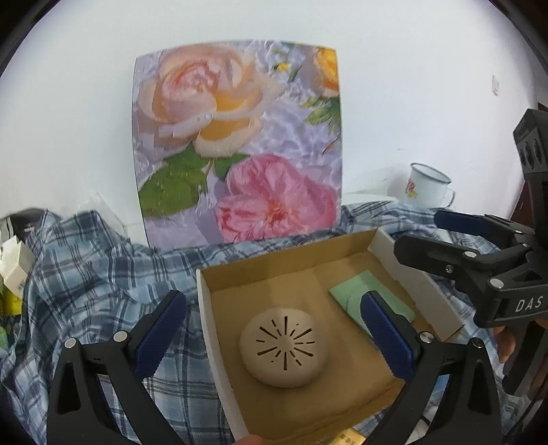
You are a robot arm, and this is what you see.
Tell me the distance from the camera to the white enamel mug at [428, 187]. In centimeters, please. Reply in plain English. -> It's 34.6 cm away.
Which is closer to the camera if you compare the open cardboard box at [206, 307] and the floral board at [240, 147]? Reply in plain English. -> It looks like the open cardboard box is nearer.
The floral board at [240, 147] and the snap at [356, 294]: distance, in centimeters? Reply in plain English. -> Somewhere around 23.2 cm.
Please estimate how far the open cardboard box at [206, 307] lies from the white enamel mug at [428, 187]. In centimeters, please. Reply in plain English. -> Close to 45.2 cm.
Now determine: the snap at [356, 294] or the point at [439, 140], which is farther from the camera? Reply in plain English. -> That's the point at [439, 140].
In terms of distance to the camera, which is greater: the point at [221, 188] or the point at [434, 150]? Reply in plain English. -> It's the point at [434, 150].
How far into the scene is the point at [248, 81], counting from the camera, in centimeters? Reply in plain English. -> I'd estimate 22.6 cm.
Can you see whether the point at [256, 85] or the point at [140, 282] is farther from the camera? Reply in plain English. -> Probably the point at [256, 85].
